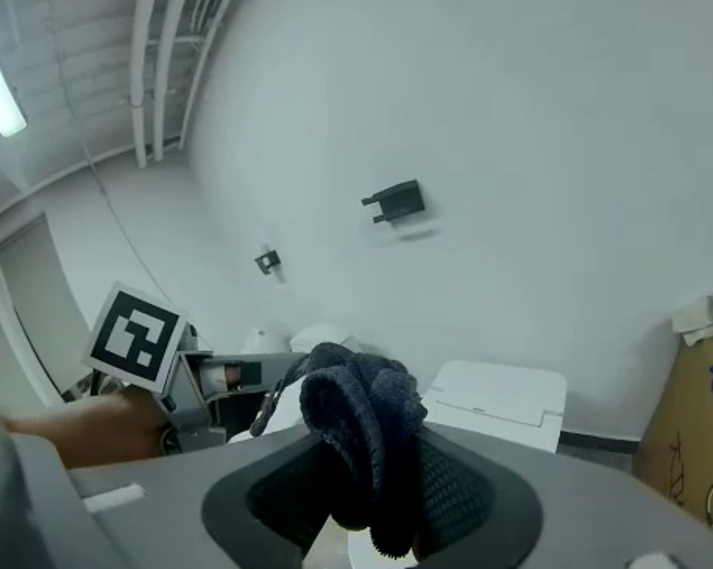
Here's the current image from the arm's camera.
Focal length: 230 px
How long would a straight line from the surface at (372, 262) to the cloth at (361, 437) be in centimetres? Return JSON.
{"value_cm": 92.8}

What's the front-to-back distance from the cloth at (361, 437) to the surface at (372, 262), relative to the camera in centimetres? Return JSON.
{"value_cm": 91.3}

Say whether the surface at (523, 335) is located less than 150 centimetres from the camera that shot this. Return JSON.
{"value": true}

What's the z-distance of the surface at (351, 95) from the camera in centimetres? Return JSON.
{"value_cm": 69.3}

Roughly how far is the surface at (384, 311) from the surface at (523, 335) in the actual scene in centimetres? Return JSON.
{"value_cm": 59.6}

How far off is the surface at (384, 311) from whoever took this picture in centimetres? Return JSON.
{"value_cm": 107.7}

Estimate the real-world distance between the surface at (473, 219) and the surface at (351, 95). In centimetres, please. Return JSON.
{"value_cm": 57.7}

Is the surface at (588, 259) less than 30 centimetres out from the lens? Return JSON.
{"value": false}

